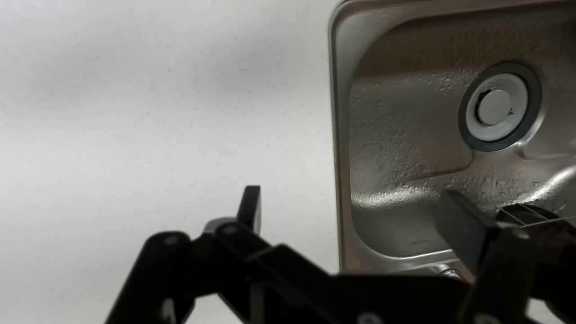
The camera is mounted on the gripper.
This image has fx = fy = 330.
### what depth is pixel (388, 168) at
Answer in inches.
26.1 inches.

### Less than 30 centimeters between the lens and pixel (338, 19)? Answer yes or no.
No.

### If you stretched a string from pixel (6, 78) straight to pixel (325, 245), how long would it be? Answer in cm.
42.2 centimeters.

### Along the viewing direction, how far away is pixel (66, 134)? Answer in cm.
37.1 centimeters.

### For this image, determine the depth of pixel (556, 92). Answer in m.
0.672 meters.

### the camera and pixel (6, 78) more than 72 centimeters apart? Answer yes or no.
No.

